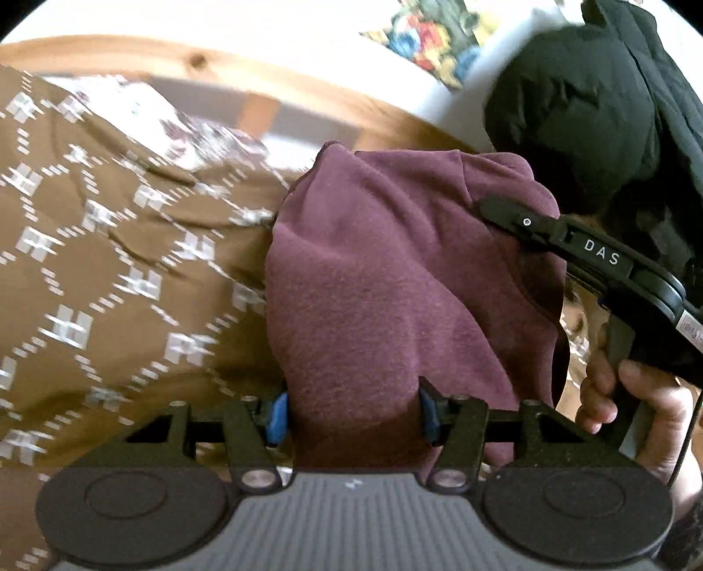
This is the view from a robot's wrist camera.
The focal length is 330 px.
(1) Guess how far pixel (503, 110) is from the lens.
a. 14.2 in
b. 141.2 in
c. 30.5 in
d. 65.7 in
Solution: a
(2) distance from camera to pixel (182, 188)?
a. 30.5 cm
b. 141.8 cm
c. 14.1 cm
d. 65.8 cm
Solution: a
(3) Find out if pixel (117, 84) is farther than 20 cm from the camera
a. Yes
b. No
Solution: a
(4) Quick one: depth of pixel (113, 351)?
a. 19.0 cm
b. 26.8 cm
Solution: a
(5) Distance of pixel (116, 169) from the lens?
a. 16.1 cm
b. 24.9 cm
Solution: b
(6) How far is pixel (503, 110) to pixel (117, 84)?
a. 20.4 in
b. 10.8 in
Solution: a
